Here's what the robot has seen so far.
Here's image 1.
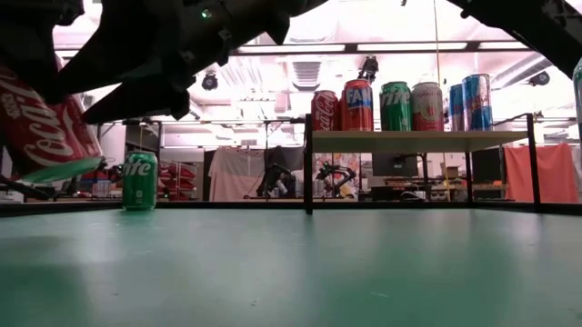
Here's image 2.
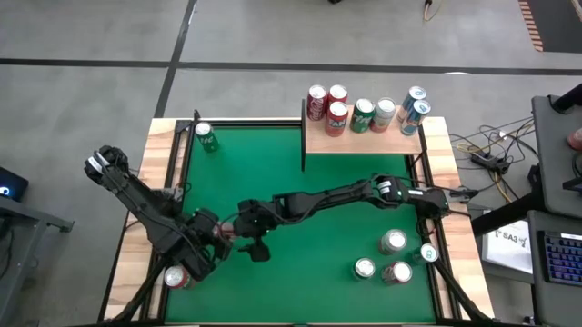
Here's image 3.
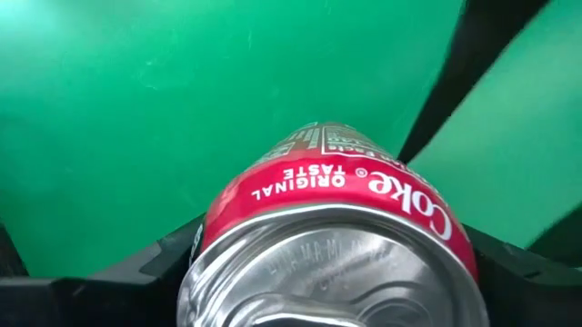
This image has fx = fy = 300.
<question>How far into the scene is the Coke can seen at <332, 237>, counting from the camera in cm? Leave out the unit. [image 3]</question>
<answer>5.8</answer>
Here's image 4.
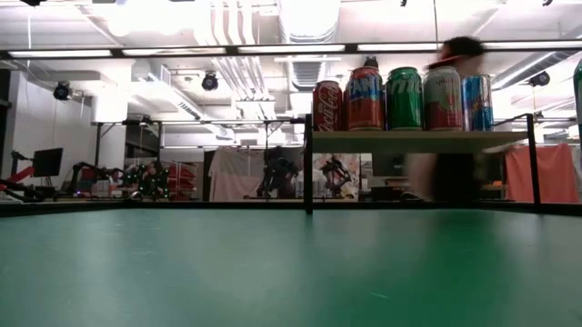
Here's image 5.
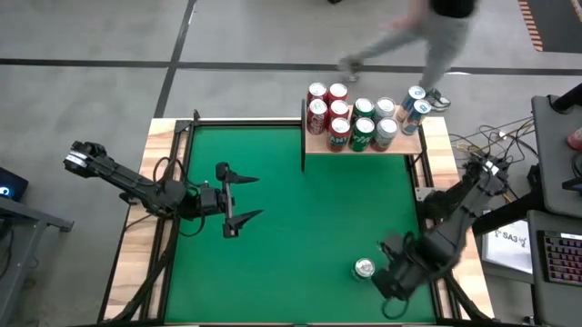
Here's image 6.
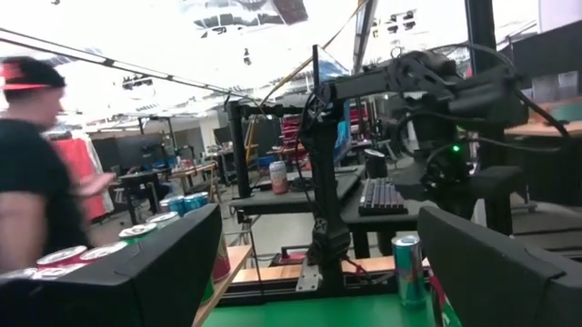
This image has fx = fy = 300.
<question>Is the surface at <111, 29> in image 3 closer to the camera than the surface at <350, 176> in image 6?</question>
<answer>yes</answer>
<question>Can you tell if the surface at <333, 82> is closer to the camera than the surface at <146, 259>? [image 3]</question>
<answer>no</answer>
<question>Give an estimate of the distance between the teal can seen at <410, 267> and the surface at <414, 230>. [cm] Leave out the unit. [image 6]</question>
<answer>37.1</answer>
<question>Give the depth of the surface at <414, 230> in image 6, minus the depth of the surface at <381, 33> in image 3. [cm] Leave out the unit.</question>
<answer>65.9</answer>
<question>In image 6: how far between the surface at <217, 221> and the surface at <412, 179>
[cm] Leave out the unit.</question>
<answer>35.3</answer>
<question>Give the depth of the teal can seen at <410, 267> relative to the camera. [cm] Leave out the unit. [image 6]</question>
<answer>56.0</answer>
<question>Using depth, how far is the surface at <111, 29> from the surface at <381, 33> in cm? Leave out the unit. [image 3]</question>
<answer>21.2</answer>
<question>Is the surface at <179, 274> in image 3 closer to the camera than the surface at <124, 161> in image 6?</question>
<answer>yes</answer>
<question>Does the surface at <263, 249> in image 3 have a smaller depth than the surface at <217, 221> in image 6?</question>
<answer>yes</answer>
